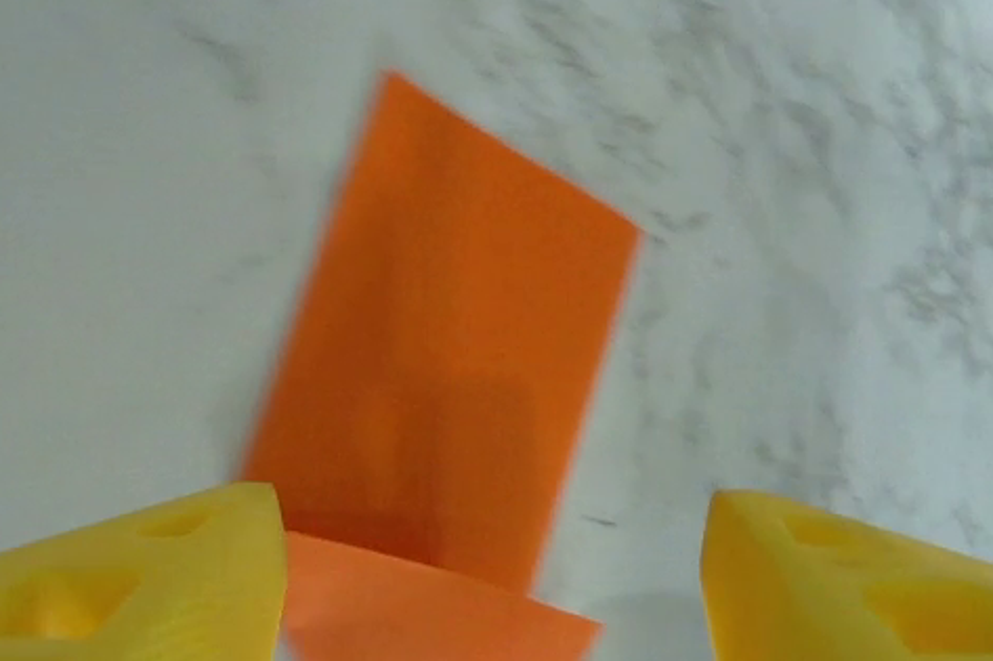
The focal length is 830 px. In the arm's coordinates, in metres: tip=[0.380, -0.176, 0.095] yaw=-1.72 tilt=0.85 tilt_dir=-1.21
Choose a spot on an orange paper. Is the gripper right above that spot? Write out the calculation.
Orange paper: pixel (420, 420)
Where the gripper would land: (185, 386)
Offset right in the picture ≈ 0.055 m
Offset up in the picture ≈ -0.019 m
Picture right, in the arm's axes = (cos(yaw), sin(yaw)) = (cos(-1.72), sin(-1.72)) = (-0.149, -0.989)
Picture up, in the arm's axes = (-sin(yaw), cos(yaw)) = (0.989, -0.149)
Move = offset right × picture right + offset up × picture up = 0.055 × (-0.149, -0.989) + (-0.019) × (0.989, -0.149) = (-0.027, -0.052) m
Target = tip + move = (0.380, -0.176) + (-0.027, -0.052) = (0.353, -0.228) m
Distance to move = √((-0.027)² + (-0.052)²) = 0.059 m
Lined up (within 0.02 m)? 0.059 ≥ 0.02, so no
